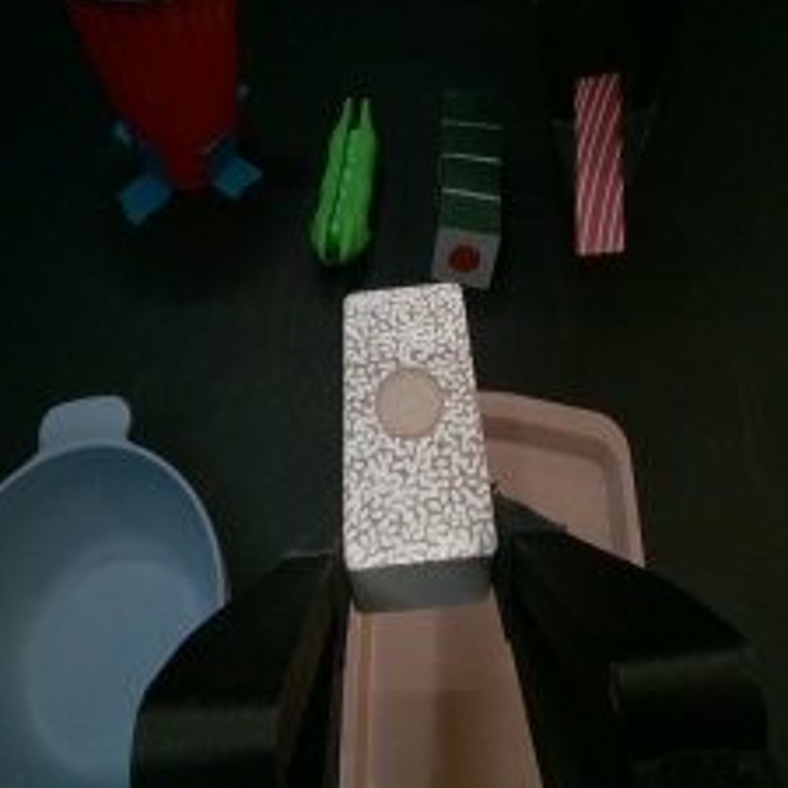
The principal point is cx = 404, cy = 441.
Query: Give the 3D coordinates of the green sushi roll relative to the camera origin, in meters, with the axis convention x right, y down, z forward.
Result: (-0.034, -0.123, 0.335)
